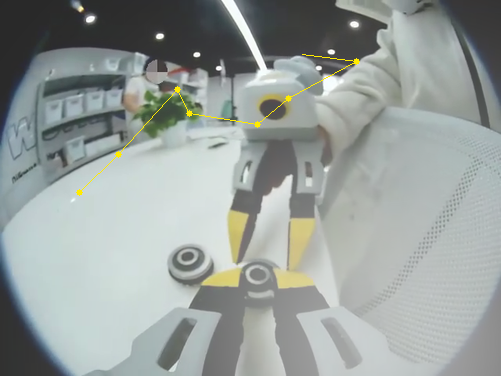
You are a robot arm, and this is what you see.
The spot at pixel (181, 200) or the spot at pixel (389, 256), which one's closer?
The spot at pixel (389, 256) is nearer.
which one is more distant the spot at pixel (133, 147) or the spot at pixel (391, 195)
I think the spot at pixel (133, 147).
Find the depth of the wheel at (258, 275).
Maybe 12.3 centimeters.
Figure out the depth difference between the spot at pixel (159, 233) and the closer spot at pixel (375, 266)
Around 4.5 centimeters deeper.
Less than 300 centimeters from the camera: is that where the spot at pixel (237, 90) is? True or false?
false
